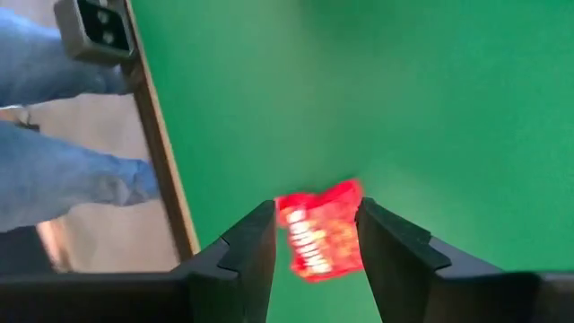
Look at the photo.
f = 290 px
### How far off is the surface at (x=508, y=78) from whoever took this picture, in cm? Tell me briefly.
Roughly 19.0 centimetres from the viewpoint.

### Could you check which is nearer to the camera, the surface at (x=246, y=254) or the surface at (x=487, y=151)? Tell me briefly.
Should be the surface at (x=246, y=254).

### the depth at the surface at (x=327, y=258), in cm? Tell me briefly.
The camera is 22.9 centimetres from the surface at (x=327, y=258).

